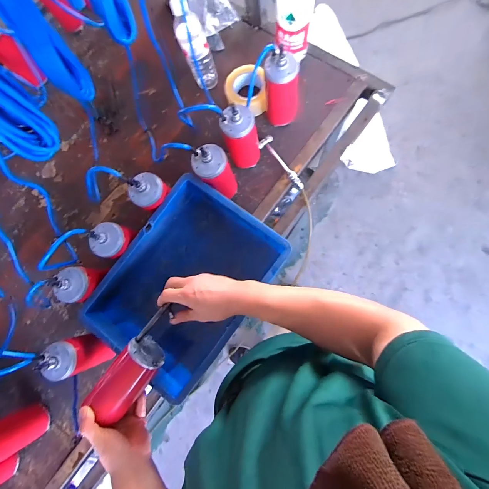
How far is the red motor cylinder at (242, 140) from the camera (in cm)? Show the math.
Edge pixels: (233, 104), (244, 169)
Physical size: about 15.7 cm
Size in pixels = sqrt((244 - 233)^2 + (169 - 104)^2) = 66 px
Focal length: about 260 px
Distance = focal length * physical size / size in pixels = 260 * 15.7 / 66 = 61.8 cm
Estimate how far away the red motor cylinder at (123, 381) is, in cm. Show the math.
Edge pixels: (156, 343), (95, 420)
Physical size: about 18.2 cm
Size in pixels = sqrt((156 - 95)^2 + (420 - 343)^2) = 98 px
Distance = focal length * physical size / size in pixels = 260 * 18.2 / 98 = 48.3 cm
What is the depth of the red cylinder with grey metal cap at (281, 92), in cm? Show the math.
Edge pixels: (281, 50), (281, 126)
Physical size: about 18.5 cm
Size in pixels = 126 - 50 = 76 px
Distance = focal length * physical size / size in pixels = 260 * 18.5 / 76 = 63.3 cm
